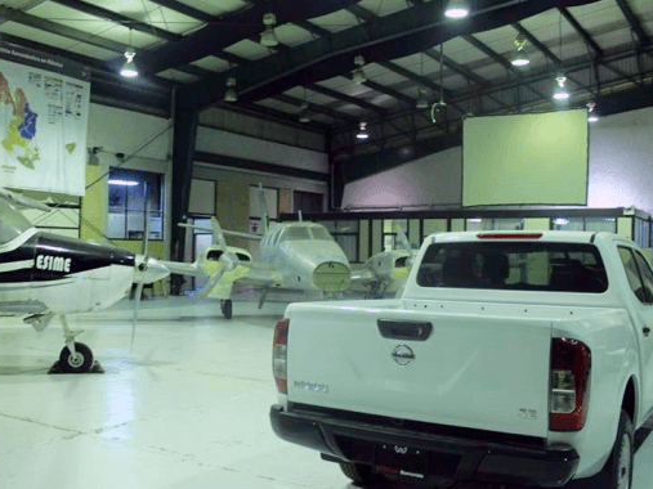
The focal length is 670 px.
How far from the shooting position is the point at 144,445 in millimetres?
4868

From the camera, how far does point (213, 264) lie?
14111 millimetres

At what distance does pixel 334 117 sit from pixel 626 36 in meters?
11.9

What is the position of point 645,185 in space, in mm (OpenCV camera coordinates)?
(12053, -2215, 25755)

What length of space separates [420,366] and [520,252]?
1768 mm

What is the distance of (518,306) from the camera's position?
4.39m

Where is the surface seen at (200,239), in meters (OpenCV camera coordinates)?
(-4.74, -0.17, 24.82)

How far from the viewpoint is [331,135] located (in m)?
31.1

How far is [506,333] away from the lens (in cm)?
295

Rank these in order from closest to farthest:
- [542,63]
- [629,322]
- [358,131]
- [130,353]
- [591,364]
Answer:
[591,364] < [629,322] < [130,353] < [542,63] < [358,131]

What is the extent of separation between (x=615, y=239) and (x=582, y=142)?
54.7ft

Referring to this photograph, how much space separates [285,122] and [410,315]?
25660 millimetres

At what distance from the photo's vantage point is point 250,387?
280 inches

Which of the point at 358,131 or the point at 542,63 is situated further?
the point at 358,131

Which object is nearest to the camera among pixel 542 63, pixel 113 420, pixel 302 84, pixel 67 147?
pixel 113 420

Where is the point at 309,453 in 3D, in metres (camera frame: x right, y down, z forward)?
(-0.12, 1.52, 4.83)

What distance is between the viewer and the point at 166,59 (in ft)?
57.8

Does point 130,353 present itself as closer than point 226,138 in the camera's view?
Yes

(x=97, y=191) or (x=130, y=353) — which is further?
(x=97, y=191)

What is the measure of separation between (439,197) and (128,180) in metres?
14.0

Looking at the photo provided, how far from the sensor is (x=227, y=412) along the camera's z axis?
5.99m

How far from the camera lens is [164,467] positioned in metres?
4.38

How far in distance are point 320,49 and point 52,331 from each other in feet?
32.6
